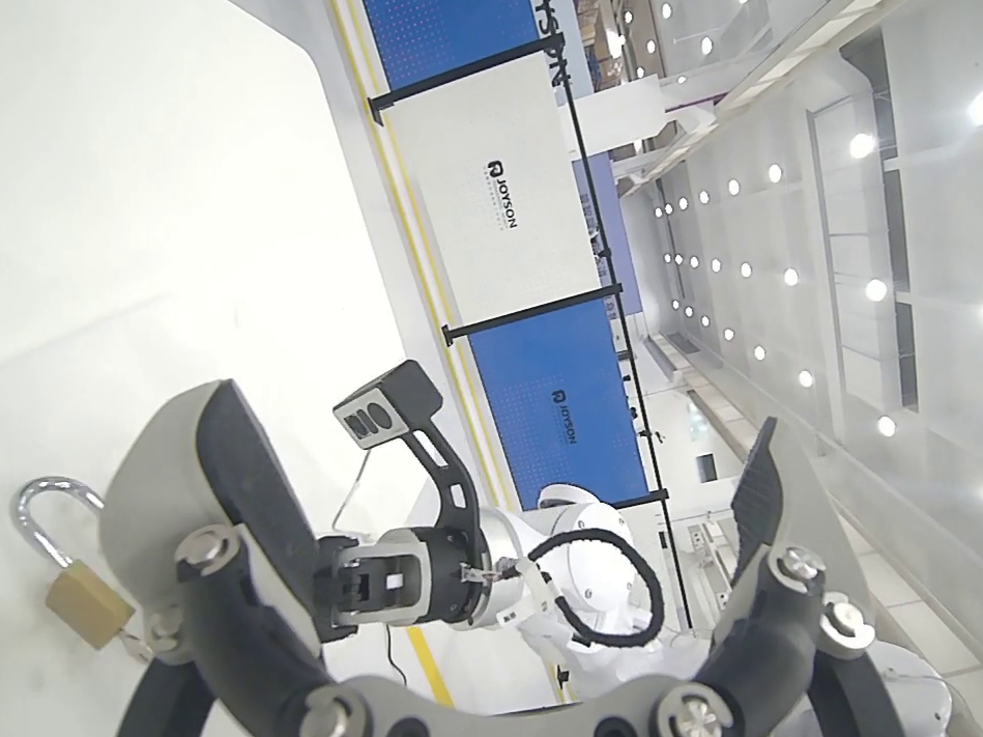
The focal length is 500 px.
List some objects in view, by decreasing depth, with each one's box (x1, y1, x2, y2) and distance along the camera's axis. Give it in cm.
- blue barrier banner: [469, 301, 648, 508]; 306.2 cm
- white barrier banner: [384, 53, 599, 323]; 268.2 cm
- brass padlock: [11, 477, 135, 649]; 21.6 cm

